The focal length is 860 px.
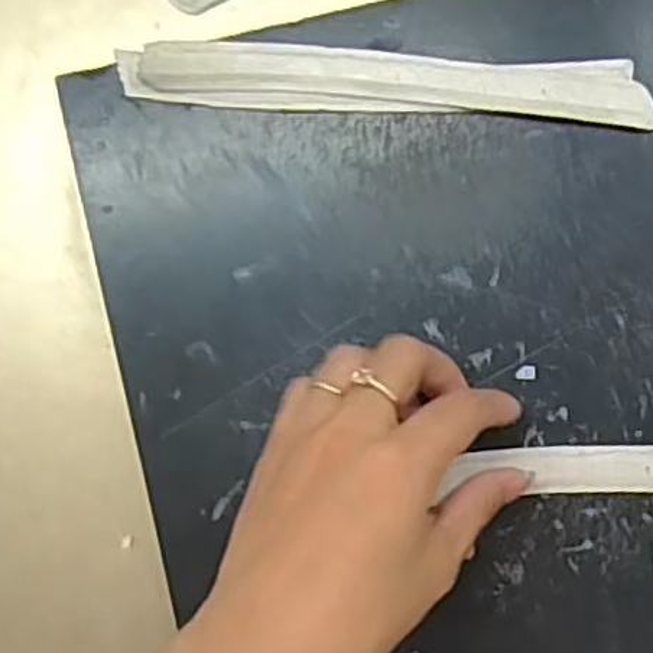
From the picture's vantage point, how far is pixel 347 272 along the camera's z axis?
0.353 metres

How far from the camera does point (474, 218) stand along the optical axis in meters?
0.345

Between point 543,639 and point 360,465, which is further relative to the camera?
point 543,639

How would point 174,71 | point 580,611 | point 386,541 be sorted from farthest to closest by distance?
point 174,71
point 580,611
point 386,541

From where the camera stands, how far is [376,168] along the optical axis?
1.155 ft

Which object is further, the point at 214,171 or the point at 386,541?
the point at 214,171

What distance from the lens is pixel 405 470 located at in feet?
0.863

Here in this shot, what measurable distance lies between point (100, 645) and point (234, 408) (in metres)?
0.124

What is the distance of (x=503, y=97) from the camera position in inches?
13.38

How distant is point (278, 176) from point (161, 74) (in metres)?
0.060

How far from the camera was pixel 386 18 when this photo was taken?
1.164 feet

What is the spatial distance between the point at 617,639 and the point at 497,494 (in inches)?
3.32

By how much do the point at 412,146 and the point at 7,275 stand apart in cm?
18.6

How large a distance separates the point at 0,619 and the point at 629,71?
350mm

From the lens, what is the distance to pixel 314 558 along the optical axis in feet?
0.851

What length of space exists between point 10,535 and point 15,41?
8.35 inches

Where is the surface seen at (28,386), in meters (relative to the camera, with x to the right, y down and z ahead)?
(-0.126, 0.027, 0.395)

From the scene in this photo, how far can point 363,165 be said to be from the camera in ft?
1.157

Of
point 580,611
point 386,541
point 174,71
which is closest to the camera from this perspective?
point 386,541

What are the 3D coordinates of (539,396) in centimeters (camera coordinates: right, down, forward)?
(8.6, 2.8, 33.6)

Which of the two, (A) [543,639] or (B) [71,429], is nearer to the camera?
(A) [543,639]

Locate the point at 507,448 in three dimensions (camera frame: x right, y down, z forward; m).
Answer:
(0.073, 0.049, 0.337)

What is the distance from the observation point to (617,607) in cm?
32.6
